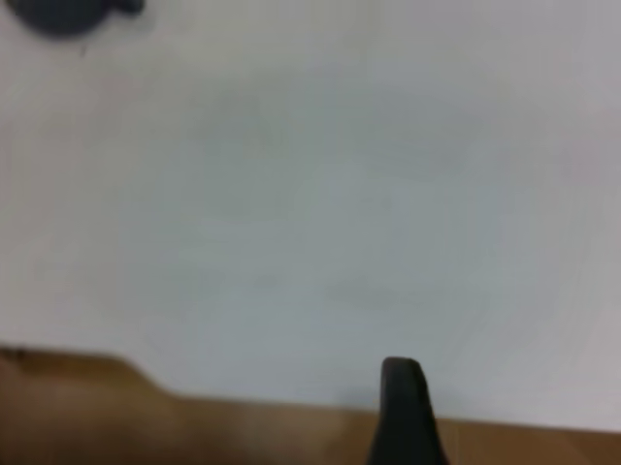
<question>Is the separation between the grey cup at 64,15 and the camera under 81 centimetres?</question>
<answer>yes</answer>
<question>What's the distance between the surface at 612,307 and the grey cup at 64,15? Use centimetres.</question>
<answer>Close to 50.0 centimetres.</answer>
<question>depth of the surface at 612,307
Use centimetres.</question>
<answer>Roughly 46.7 centimetres from the viewpoint.</answer>
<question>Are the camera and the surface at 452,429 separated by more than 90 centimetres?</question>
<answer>no</answer>
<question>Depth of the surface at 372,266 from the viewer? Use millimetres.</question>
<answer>Its depth is about 474 millimetres.</answer>
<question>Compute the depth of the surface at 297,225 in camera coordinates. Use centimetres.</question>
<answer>About 48.2 centimetres.</answer>
